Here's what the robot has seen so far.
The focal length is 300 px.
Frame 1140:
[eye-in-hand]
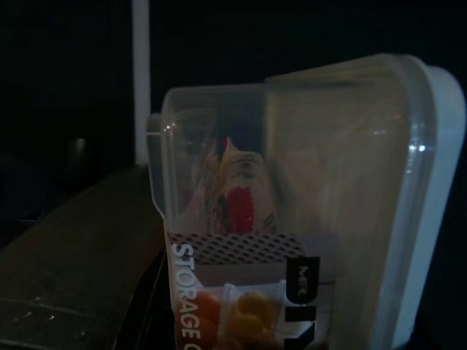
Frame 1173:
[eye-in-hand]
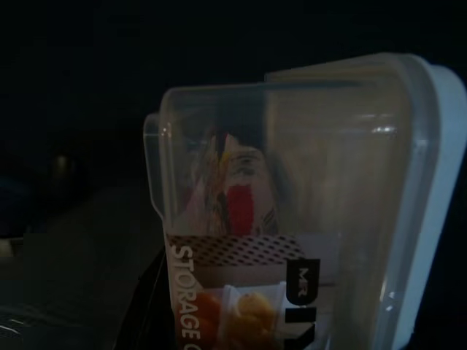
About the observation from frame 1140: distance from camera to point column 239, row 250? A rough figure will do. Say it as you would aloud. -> sixty-three millimetres
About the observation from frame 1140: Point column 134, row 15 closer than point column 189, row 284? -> no
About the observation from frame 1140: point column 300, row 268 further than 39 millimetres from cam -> yes
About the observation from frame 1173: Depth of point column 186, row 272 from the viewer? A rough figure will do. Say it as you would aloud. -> sixty-six millimetres
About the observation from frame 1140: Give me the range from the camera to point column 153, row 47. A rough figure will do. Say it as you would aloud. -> six hundred forty-four millimetres
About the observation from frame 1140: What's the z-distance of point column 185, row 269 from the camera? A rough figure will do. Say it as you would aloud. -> sixty-four millimetres
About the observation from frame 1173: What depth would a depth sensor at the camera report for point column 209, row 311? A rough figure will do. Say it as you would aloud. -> sixty-six millimetres
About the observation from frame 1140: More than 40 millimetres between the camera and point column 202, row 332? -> yes
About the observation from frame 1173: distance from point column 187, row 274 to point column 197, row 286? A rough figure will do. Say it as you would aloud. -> four millimetres
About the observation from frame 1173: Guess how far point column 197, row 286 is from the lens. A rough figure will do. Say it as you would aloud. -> sixty-six millimetres
